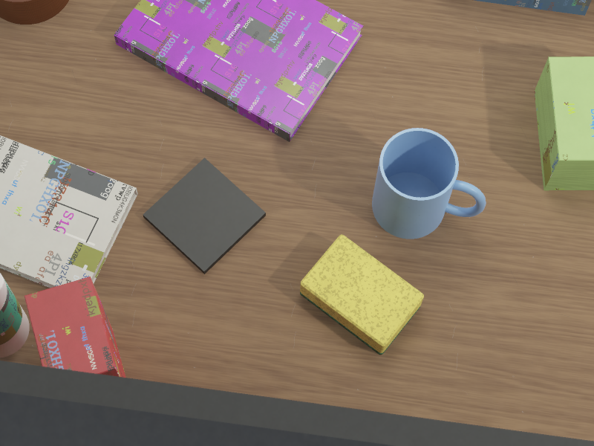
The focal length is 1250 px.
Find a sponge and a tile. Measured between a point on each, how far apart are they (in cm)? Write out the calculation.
Sponge: at (361, 294), depth ≈ 125.8 cm
Tile: at (204, 215), depth ≈ 131.6 cm
Difference in the image plane ≈ 18.0 cm
Depth difference = 131.6 - 125.8 = 5.8 cm
Total distance = √(difference in the image plane² + depth difference²) = √(18.0² + 5.8²) = 18.9 cm
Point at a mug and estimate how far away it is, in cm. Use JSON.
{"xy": [419, 176], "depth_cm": 134.1}
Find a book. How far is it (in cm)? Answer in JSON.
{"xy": [246, 52], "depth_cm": 137.3}
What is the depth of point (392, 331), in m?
1.245
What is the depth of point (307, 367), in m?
1.266
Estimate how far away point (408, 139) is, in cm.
126.4
